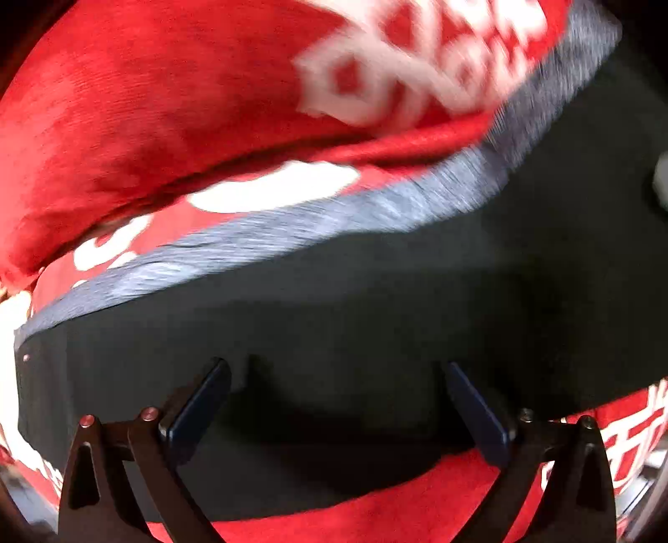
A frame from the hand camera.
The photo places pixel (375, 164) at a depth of seventeen centimetres.
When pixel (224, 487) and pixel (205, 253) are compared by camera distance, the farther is pixel (205, 253).
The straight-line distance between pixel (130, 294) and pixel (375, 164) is twenty centimetres.
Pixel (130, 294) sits fifteen centimetres from the camera.
